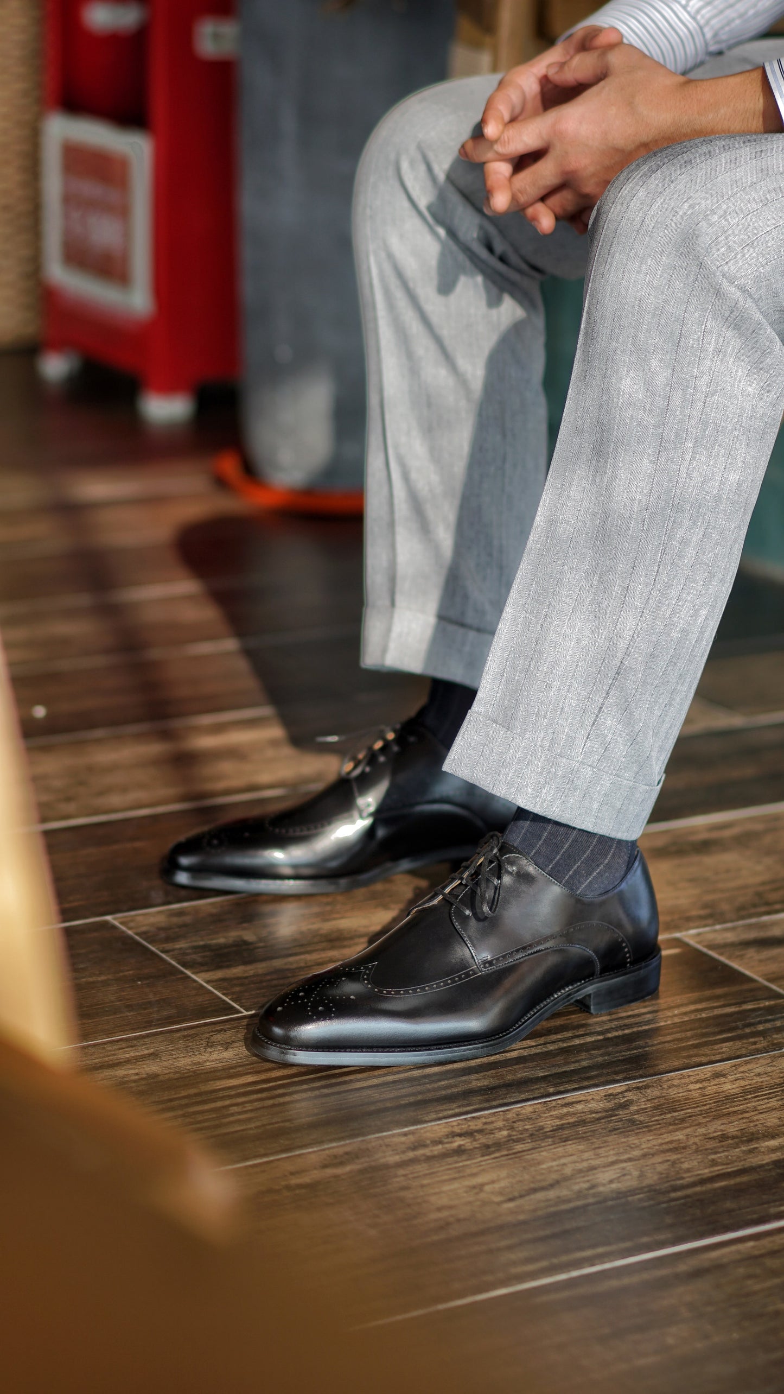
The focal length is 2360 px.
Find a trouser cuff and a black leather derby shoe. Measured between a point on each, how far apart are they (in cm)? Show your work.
Trouser cuff: at (547, 781), depth ≈ 157.6 cm
Black leather derby shoe: at (471, 970), depth ≈ 159.8 cm
Difference in the image plane ≈ 13.8 cm
Depth difference = 159.8 − 157.6 = 2.2 cm
Straight-line distance = √(difference in the image plane² + depth difference²) = √(13.8² + 2.2²) = 14.0 cm
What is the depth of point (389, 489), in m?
1.896
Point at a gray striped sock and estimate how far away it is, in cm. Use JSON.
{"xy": [571, 853], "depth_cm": 162.2}
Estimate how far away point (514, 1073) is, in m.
1.578
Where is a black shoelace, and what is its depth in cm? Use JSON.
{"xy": [375, 749], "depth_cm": 185.5}
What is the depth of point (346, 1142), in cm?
149.0
